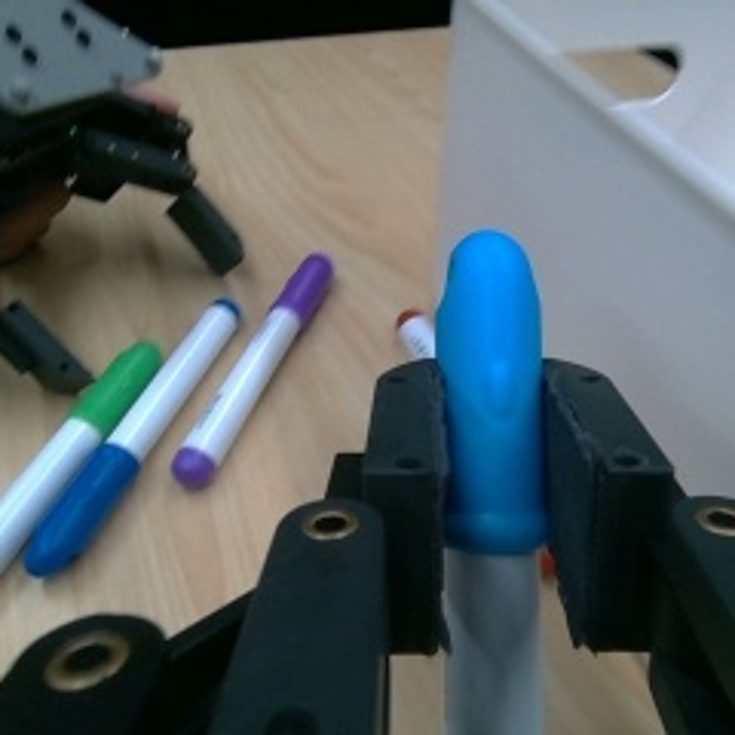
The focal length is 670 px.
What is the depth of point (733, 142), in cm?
31.9
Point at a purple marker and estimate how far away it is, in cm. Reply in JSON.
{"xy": [206, 445], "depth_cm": 23.6}
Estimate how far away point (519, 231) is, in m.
0.21
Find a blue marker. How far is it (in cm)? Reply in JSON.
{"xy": [75, 516], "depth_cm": 21.1}
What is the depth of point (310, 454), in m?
0.26
